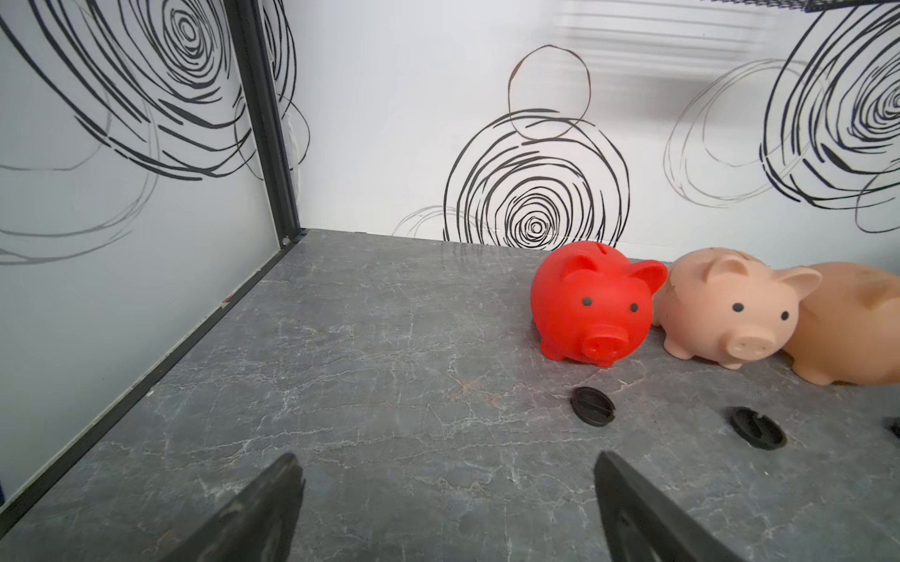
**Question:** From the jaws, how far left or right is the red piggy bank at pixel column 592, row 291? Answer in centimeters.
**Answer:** right by 12.0 cm

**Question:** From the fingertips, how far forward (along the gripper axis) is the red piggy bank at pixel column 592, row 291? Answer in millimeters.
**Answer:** 168 mm

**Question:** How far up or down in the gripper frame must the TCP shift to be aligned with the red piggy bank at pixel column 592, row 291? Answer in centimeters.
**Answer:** down by 3.5 cm

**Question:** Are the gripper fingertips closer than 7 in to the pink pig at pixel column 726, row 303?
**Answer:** no

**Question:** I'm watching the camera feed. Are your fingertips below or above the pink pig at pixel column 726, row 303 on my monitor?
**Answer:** below

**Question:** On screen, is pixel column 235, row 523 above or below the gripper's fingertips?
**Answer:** below

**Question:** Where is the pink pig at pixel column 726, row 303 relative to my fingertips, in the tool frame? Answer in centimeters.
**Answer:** right by 24.9 cm / down by 5.2 cm / forward by 18.0 cm

